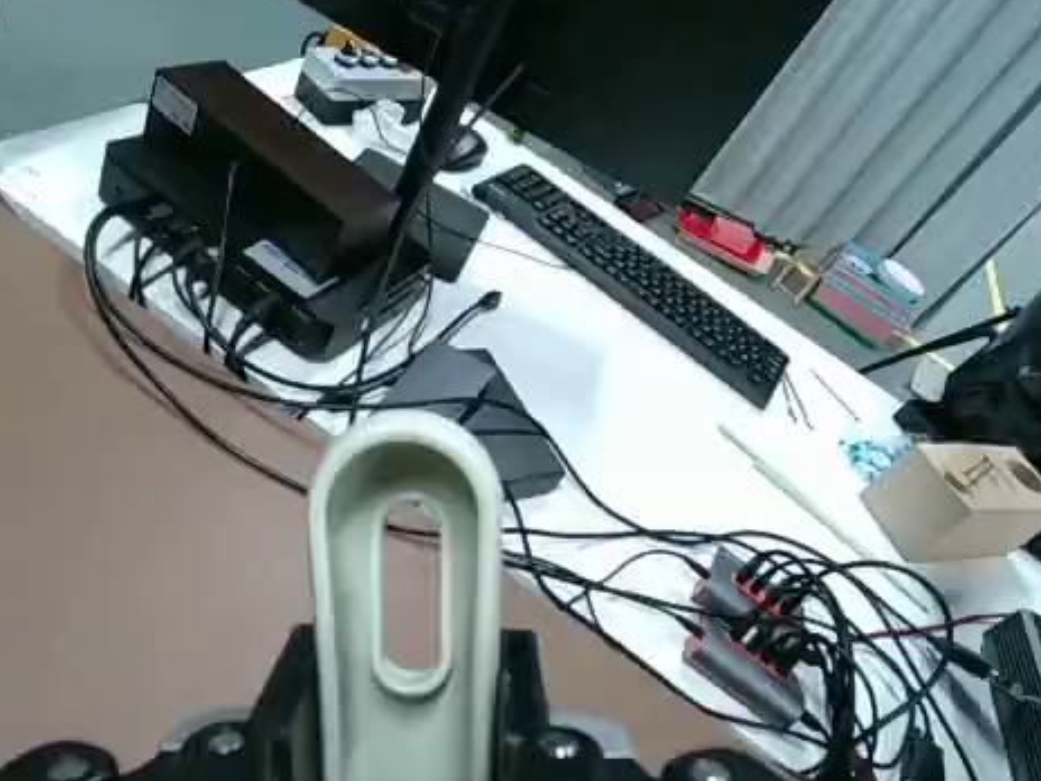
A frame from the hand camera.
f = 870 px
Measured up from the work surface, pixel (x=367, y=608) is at three hundred seventy-nine millimetres.
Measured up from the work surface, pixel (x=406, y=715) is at three hundred seventy-one millimetres.
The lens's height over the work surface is four hundred ninety-seven millimetres.
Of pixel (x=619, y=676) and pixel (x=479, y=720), pixel (x=479, y=720) is higher.
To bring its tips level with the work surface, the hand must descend three hundred sixty-four millimetres.
